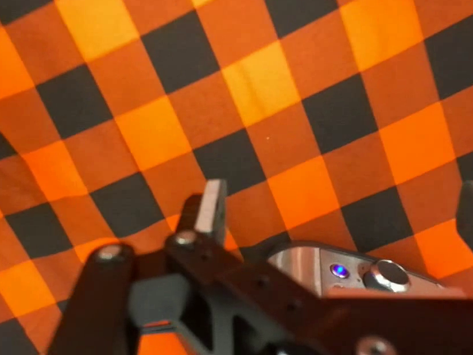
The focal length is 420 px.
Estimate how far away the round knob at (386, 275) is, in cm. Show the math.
Physical span: about 2.4 cm
Edges: (368, 272), (409, 279)
Span in the image = sqrt((409 - 368)^2 + (279 - 272)^2) = 42 px
Depth = focal length * physical span / span in the image = 420 * 2.4 / 42 = 24.0 cm
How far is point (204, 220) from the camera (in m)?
0.128
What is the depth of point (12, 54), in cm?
27.5
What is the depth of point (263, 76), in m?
0.264
